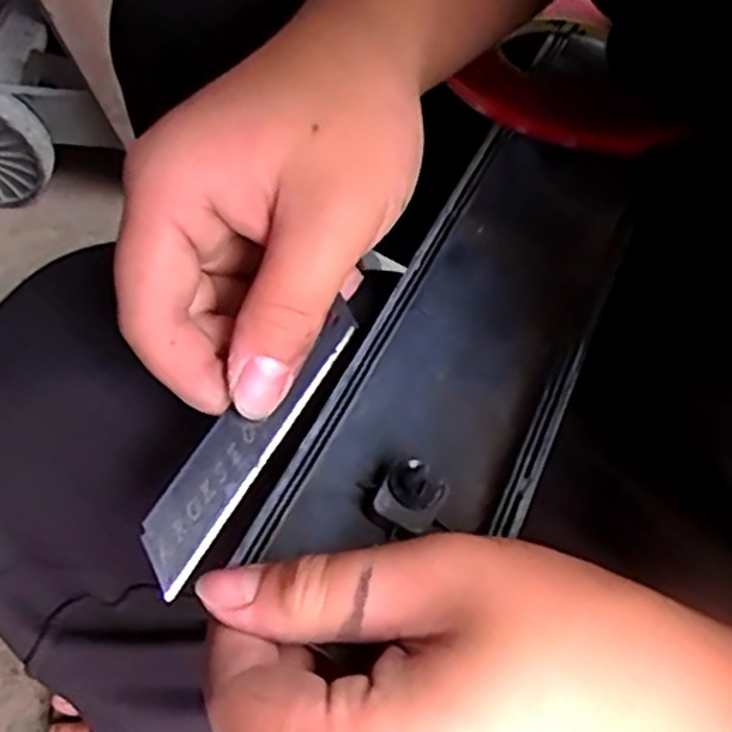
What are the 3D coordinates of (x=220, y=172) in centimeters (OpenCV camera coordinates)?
(-4.0, -5.3, 21.4)

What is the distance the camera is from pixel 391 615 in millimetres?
190

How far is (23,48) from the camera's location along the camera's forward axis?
103.6cm

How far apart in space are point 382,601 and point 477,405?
0.103 meters

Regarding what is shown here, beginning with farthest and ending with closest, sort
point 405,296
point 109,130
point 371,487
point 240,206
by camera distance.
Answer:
point 109,130 > point 405,296 > point 371,487 > point 240,206

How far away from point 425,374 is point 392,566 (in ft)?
0.334

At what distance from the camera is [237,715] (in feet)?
0.584

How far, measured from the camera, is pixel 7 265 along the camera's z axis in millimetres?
1027

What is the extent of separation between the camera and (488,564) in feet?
0.634

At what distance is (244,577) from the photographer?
206 millimetres

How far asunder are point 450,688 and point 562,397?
12.9 cm

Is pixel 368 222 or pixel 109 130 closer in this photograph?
pixel 368 222

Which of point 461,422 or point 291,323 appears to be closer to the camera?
point 291,323

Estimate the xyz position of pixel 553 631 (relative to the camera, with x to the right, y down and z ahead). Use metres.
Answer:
(0.041, 0.058, 0.180)

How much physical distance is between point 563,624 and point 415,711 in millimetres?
39

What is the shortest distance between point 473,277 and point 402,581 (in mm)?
153

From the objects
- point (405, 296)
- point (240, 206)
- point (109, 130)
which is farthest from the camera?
point (109, 130)

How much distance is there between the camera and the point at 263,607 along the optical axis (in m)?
0.199

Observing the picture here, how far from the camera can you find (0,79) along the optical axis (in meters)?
1.004

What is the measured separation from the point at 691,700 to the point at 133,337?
0.529 feet

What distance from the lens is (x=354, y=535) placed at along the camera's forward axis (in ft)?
0.799

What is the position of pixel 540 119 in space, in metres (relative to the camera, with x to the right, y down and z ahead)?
(0.078, -0.110, 0.357)
